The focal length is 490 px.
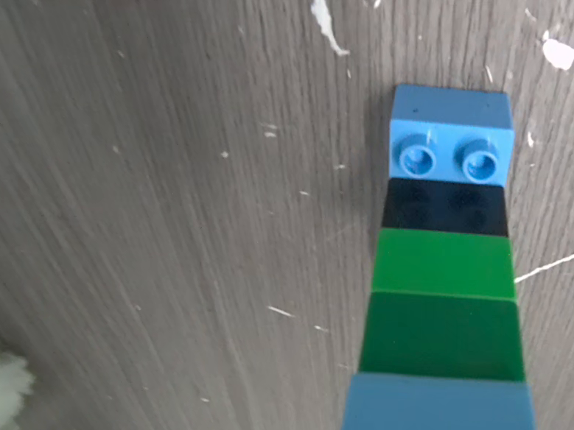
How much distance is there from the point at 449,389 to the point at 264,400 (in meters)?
0.178

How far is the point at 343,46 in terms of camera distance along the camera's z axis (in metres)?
0.134

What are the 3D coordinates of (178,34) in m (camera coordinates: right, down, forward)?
(-0.026, -0.044, 0.146)

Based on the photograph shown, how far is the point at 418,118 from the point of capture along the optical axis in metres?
0.120

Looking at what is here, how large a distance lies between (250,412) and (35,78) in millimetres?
163

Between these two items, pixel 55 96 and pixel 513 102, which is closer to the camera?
pixel 513 102

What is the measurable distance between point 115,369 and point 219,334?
0.199 feet

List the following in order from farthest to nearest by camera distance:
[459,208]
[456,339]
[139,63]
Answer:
[139,63] > [459,208] > [456,339]

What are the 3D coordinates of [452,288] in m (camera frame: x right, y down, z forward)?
(0.036, 0.015, 0.101)

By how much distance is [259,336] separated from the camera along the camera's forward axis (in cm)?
21.7

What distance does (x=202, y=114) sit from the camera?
159 millimetres

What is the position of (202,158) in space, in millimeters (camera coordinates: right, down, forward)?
(-23, -16, 169)

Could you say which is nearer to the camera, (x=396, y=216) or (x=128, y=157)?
(x=396, y=216)

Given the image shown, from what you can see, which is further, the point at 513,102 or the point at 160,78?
the point at 160,78

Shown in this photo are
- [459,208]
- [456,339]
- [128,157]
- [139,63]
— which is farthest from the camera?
[128,157]

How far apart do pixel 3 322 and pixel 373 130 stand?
0.604ft

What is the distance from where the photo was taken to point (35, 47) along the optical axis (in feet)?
0.527

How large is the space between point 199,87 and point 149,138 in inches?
1.01

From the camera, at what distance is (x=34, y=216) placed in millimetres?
203

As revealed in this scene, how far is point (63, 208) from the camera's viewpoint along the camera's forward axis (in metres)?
0.197

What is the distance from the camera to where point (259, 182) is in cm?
16.8

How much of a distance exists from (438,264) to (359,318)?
95mm

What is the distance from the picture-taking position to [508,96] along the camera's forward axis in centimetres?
12.7
